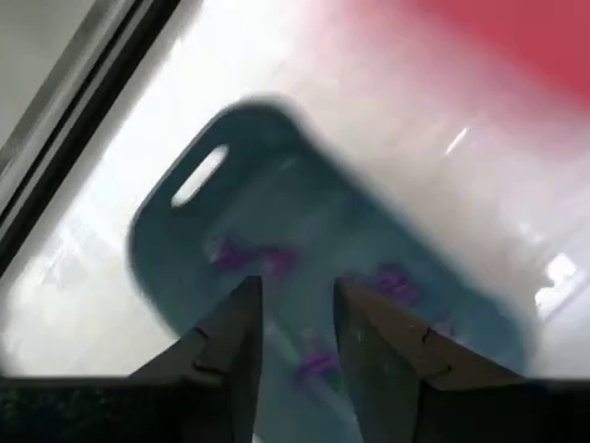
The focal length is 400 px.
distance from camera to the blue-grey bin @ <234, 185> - 21.1 centimetres
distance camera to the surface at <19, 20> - 149.3 centimetres
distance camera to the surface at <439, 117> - 20.3 centimetres
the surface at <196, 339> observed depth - 6.8 centimetres
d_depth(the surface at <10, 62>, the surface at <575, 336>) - 131.1 centimetres
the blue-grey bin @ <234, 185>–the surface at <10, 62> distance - 179.9 centimetres
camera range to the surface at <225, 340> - 6.8 centimetres
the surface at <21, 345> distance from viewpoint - 26.9 centimetres
